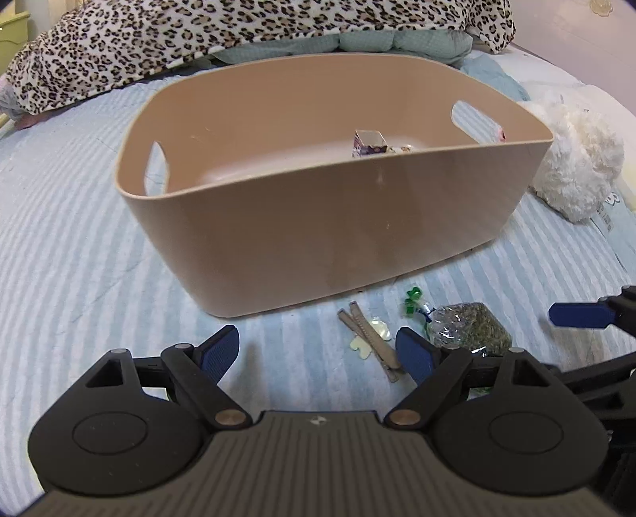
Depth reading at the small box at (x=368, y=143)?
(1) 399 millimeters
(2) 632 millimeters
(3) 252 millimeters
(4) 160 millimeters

(3) 252 millimeters

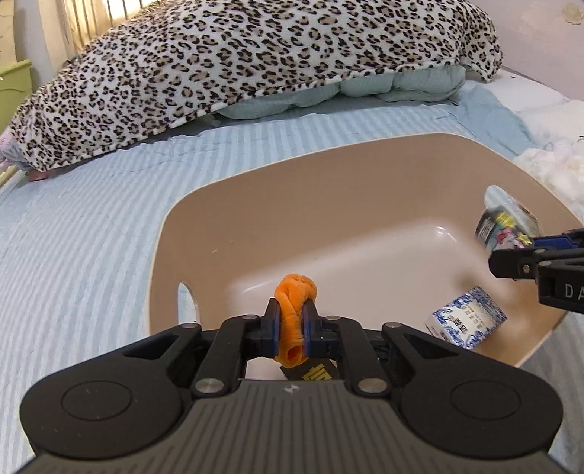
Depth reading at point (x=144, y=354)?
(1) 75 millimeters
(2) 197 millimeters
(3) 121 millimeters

(1) 75 millimeters

